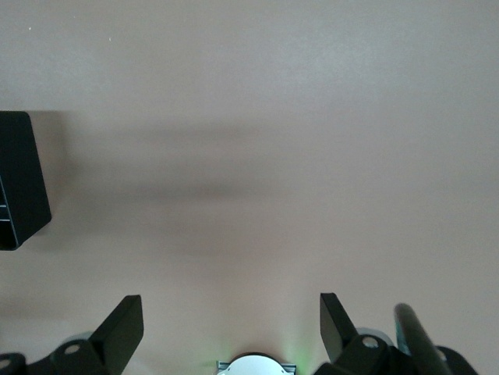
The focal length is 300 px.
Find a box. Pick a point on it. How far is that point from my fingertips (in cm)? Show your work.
Where the fingertips would meet: pixel (231, 298), depth ≈ 16.4 cm
Box: pixel (19, 180), depth ≈ 52.2 cm
Ahead = object depth - fingertip depth = 52.2 - 16.4 = 35.8 cm
Right of the fingertips ≈ -39.4 cm
Down from the fingertips ≈ -7.5 cm
Distance = sqrt(ahead^2 + right^2 + down^2) = sqrt(35.8^2 + (-39.4)^2 + (-7.5)^2) = 53.8 cm
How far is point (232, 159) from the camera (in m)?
0.559
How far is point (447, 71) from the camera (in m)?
0.490
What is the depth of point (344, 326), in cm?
11.6
